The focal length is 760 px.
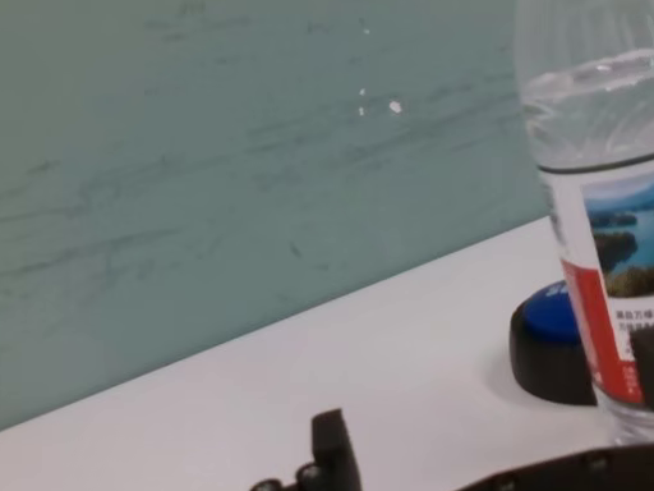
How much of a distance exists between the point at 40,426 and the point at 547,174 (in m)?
0.40

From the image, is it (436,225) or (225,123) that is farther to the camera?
(436,225)

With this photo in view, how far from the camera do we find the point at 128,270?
21.40 inches

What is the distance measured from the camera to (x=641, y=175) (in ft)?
0.81

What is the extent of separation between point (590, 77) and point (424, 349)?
0.24 meters

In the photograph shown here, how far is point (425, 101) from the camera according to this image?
22.92 inches

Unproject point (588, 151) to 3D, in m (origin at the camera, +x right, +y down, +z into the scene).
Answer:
(0.085, -0.031, 0.253)

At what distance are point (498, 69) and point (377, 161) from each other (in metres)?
0.12

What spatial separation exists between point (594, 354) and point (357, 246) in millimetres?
315

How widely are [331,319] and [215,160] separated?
0.14 meters

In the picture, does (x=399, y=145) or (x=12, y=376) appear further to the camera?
(x=399, y=145)

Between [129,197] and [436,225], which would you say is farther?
[436,225]

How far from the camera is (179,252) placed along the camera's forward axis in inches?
21.71

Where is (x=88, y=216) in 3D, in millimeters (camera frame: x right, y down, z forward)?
(-164, -20, 529)

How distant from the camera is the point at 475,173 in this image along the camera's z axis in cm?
60.5

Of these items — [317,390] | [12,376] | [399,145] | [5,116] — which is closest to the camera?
[317,390]

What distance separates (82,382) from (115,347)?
34 mm

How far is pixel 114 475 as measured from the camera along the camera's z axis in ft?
1.40

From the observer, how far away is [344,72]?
0.56m

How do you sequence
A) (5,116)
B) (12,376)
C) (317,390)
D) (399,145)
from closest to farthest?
(317,390) → (5,116) → (12,376) → (399,145)

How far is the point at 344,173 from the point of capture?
0.57 metres

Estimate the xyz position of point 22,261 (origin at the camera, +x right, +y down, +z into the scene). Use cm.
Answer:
(-20.7, 1.1, 52.3)

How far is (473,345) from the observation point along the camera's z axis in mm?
445
